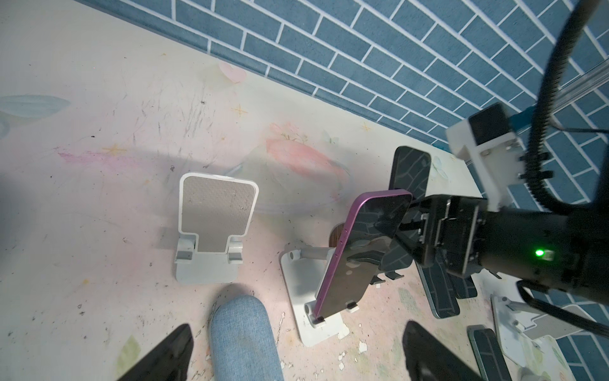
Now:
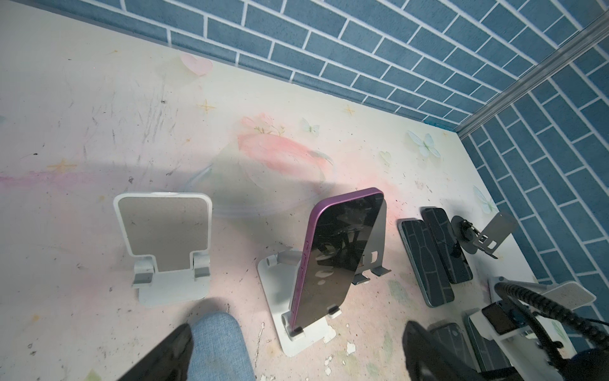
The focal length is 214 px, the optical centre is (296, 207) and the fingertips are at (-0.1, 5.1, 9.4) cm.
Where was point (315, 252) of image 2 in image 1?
[351, 240]
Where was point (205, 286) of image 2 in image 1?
[234, 272]
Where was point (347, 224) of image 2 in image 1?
[378, 220]
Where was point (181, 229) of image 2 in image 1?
[227, 212]
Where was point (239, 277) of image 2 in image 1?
[263, 267]
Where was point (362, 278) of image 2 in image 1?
[378, 279]
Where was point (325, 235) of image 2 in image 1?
[360, 226]
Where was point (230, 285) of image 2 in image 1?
[255, 274]
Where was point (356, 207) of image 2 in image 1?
[389, 204]
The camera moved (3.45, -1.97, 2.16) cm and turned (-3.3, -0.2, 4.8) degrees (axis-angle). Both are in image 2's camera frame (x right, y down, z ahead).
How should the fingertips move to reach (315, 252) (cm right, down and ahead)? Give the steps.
In image 1: (351, 240)
Lens distortion: small
Without the rotation = (351, 240) rotated by (3.3, 0.2, -4.8) degrees = (353, 223)
Parallax in x = 353 - 315 = 38 px
Pixels from centre = 353 - 296 = 57 px
Depth = (focal length * move right - pixels from centre * move ahead) / parallax = (214 * 3.45 - 57 * 2.16) / 38 = (738.3 - 123.12) / 38 = 615.18 / 38 = 16.2 cm
Right of the camera ≈ 1.5 cm
Down from the camera ≈ 3.1 cm
Offset = (right, down, depth) - fingertips = (1.5, 3.1, 16.2) - (-0.1, 5.1, 9.4) = (1.6, -2.0, 6.8) cm
Between the fingers? no
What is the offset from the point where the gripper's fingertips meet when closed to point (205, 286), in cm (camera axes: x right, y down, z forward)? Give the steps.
In image 1: (234, 272)
Lens distortion: small
Without the rotation = (234, 272) rotated by (3.3, 0.2, -4.8) degrees = (241, 264)
Parallax in x = 241 - 205 = 36 px
Pixels from centre = 241 - 296 = -55 px
Depth = (focal length * move right - pixels from centre * move ahead) / parallax = (214 * 3.45 - (-55) * 2.16) / 36 = (738.3 - (-118.8)) / 36 = 857.1 / 36 = 23.8 cm
Right of the camera ≈ -10.1 cm
Down from the camera ≈ 8.1 cm
Offset = (right, down, depth) - fingertips = (-10.1, 8.1, 23.8) - (-0.1, 5.1, 9.4) = (-10.0, 3.0, 14.4) cm
Between the fingers? no
